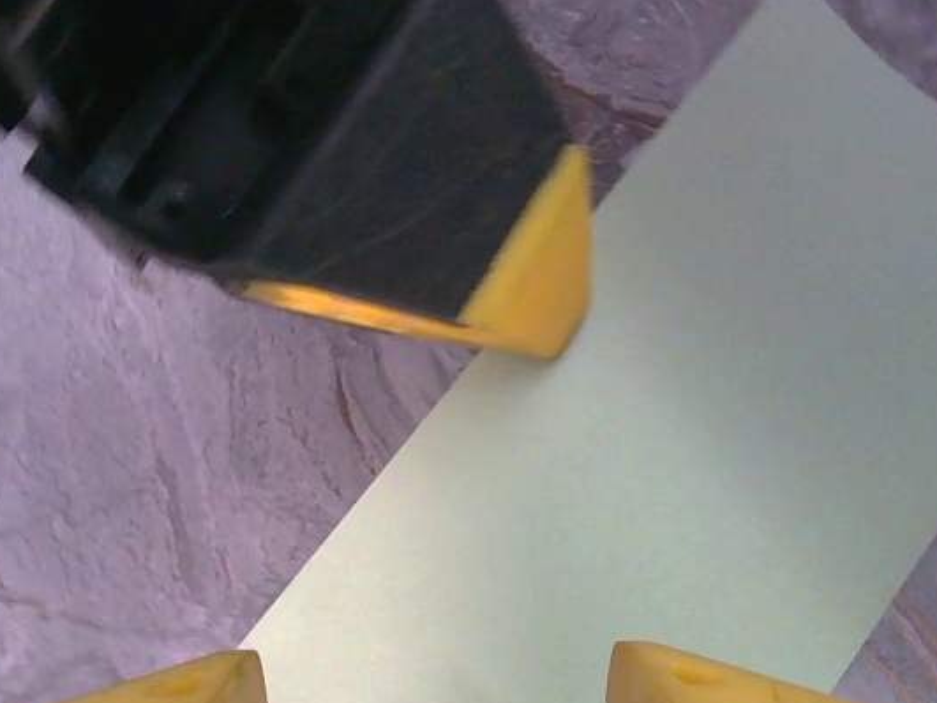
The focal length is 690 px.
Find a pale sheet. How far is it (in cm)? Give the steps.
Position in the image: (657, 454)
Endpoints: (540, 364), (870, 630)
Span in pixels = sqrt((870 - 540)^2 + (630 - 364)^2) = 424 px
Actual span: about 9.2 cm
Depth = focal length * actual span / span in pixels = 690 * 9.2 / 424 = 15.0 cm
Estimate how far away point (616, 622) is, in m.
0.154
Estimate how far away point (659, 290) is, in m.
0.173
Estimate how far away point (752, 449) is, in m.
0.159
